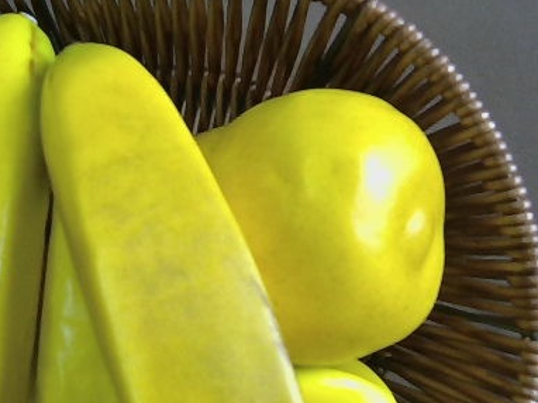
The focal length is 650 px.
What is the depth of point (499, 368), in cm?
19.1
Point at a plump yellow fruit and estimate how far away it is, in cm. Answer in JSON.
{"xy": [328, 176], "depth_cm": 15.9}
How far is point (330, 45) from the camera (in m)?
0.20
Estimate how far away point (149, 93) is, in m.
0.17
